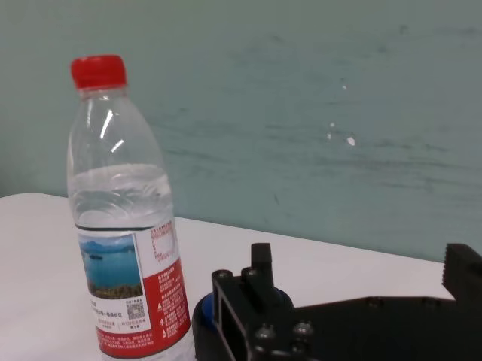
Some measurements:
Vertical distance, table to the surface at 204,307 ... 36 millimeters.
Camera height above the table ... 216 millimeters.
